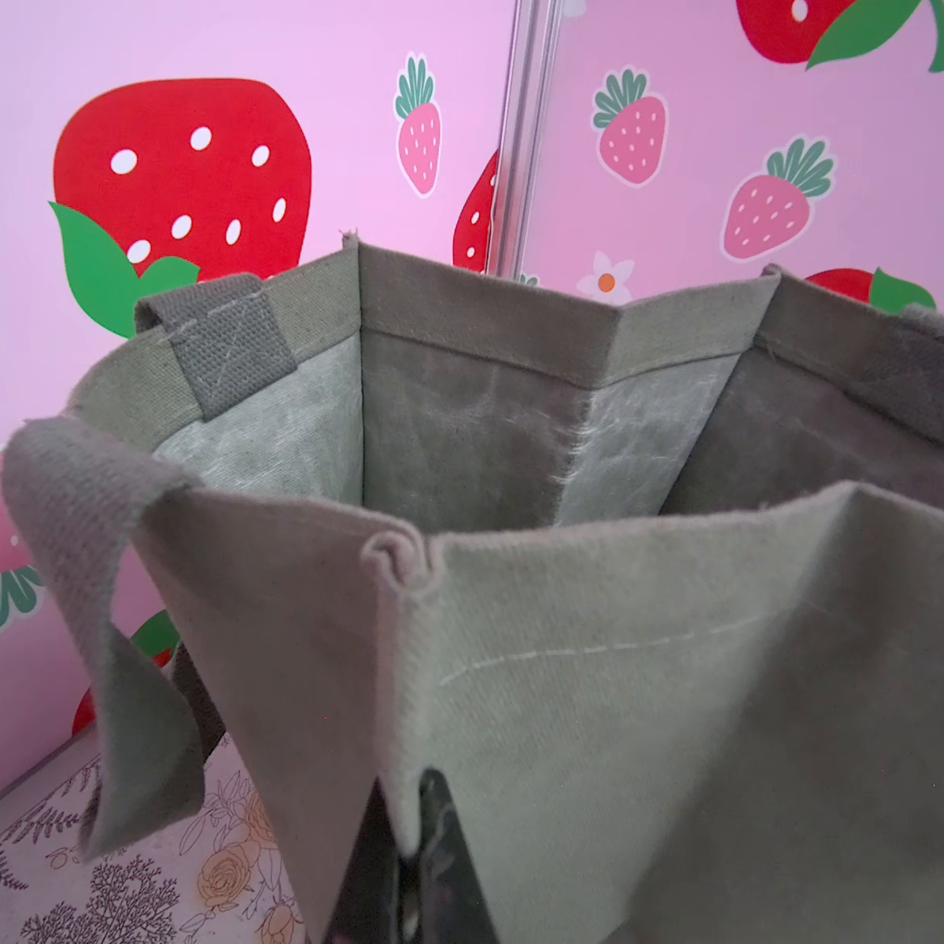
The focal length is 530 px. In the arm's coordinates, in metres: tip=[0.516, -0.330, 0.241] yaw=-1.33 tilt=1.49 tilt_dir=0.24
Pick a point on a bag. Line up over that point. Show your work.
Bag: at (709, 565)
Where the gripper would land: (418, 786)
Gap right in the picture ≈ 0.047 m
Gap up in the picture ≈ 0.012 m
Picture right, in the arm's axes = (cos(yaw), sin(yaw)) = (cos(-1.33), sin(-1.33)) = (0.238, -0.971)
Picture up, in the arm's axes = (-sin(yaw), cos(yaw)) = (0.971, 0.238)
Move = gap right * picture right + gap up * picture up = 0.047 * (0.238, -0.971) + 0.012 * (0.971, 0.238) = (0.023, -0.043) m
Target = tip + move = (0.516, -0.330) + (0.023, -0.043) = (0.539, -0.373) m
Distance to move = sqrt(0.023^2 + (-0.043)^2) = 0.049 m
Lined up before the move (within 0.02 m)? 0.049 >= 0.02, so no
